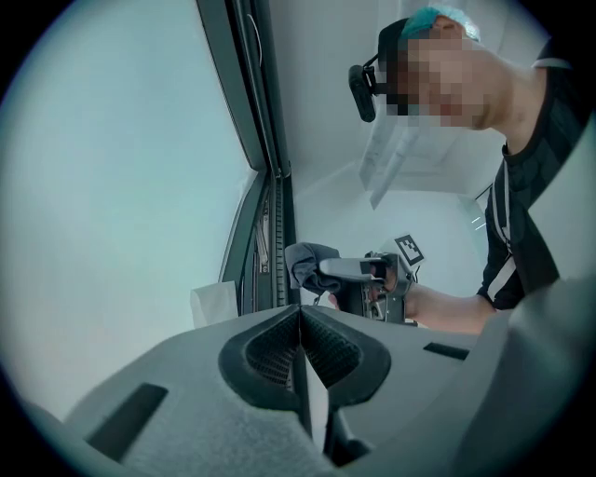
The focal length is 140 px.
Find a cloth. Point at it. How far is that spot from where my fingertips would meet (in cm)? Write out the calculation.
Where the fingertips would meet: pixel (307, 301), depth: about 11.0 cm
Cloth: pixel (303, 257), depth: about 19.6 cm
Forward = object depth - fingertip depth = 19.6 - 11.0 = 8.6 cm
Right of the fingertips: about -0.1 cm
Down from the fingertips: about -2.4 cm
Straight-line distance = sqrt(forward^2 + right^2 + down^2) = sqrt(8.6^2 + (-0.1)^2 + (-2.4)^2) = 8.9 cm
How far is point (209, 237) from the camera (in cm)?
25.9
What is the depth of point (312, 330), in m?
0.087
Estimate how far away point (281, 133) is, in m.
0.320
